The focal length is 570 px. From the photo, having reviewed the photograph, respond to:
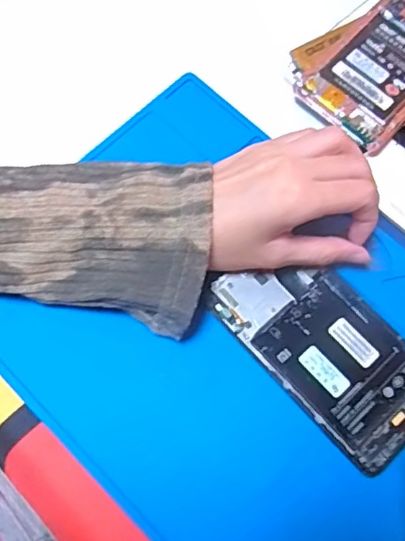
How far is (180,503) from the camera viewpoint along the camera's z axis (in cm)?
30.8

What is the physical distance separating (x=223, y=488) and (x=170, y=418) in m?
0.05

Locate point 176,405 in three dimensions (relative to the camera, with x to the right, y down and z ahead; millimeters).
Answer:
(-15, 77, 326)

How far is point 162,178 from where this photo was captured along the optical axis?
0.33 m

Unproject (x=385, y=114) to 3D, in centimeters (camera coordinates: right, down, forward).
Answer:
(12.1, -10.4, 38.9)

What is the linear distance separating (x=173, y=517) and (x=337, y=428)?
0.338 feet

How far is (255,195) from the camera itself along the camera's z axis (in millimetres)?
311

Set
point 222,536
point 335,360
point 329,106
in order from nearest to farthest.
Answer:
point 222,536
point 335,360
point 329,106

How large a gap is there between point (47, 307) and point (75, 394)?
0.179 ft

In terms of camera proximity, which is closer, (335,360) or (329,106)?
(335,360)

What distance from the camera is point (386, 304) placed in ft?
1.16

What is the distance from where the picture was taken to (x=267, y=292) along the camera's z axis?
0.35 meters

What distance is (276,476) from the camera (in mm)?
316

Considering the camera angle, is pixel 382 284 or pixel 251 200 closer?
pixel 251 200

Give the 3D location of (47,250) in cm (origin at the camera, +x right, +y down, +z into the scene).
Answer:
(-8.7, -1.1, 31.5)

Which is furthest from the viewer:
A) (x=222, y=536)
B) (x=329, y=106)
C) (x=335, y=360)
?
(x=329, y=106)

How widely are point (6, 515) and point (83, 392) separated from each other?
234mm

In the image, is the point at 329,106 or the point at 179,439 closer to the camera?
the point at 179,439

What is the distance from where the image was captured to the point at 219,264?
0.33m

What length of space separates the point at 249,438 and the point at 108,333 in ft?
0.33

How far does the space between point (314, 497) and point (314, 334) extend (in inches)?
3.55

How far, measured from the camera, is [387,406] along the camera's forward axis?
1.082 feet

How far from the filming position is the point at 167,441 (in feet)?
1.04
